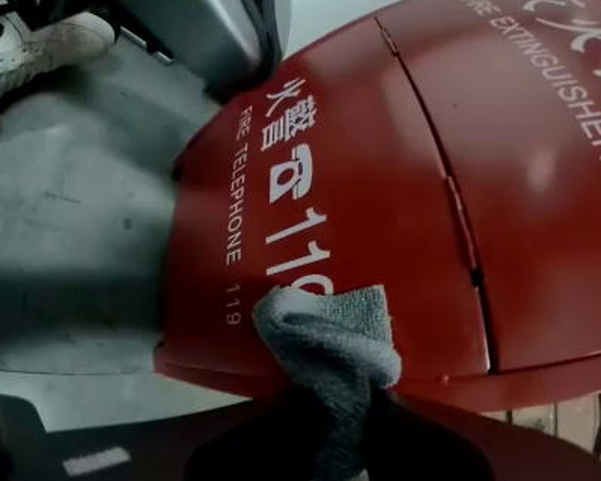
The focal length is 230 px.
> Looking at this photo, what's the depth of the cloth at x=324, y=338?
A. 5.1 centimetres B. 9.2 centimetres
B.
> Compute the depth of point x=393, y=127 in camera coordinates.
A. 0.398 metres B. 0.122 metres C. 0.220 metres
B.
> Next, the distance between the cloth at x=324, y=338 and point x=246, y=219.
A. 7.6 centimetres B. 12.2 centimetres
B.
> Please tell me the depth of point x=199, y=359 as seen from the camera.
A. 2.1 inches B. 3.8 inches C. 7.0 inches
C.
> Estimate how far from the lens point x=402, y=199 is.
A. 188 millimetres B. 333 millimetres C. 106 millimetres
C.
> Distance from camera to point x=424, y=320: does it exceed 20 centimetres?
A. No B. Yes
A.
